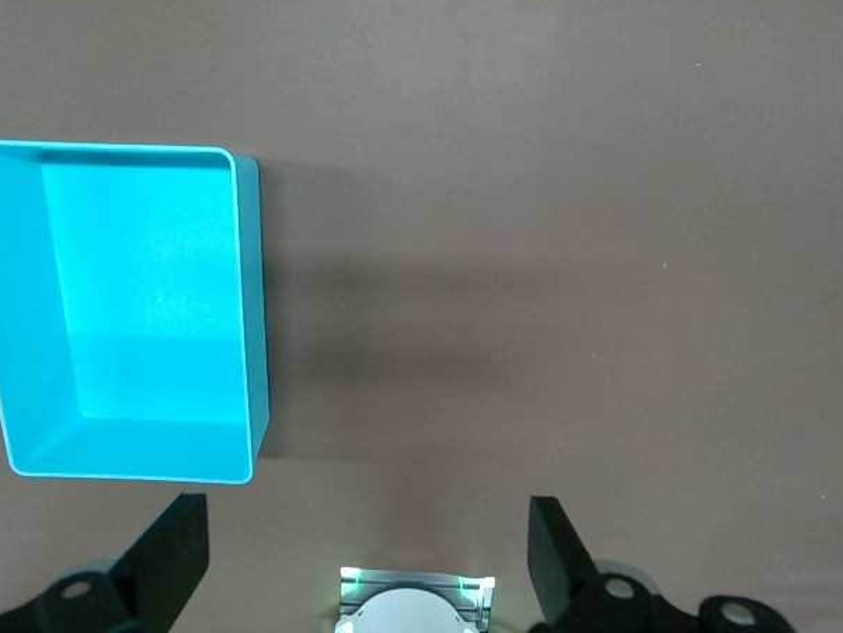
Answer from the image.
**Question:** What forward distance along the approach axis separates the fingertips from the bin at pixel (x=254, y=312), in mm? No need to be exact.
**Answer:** 370 mm

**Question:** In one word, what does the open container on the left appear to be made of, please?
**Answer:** Plastic

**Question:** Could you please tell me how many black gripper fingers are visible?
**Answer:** There are two black gripper fingers.

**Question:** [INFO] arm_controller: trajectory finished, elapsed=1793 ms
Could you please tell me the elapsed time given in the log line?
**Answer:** 1793 ms

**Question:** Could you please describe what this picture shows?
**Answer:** An empty bright blue bin sits on a plain grey-brown surface, with black gripper fingers and a partly visible white rounded object at the bottom edge.

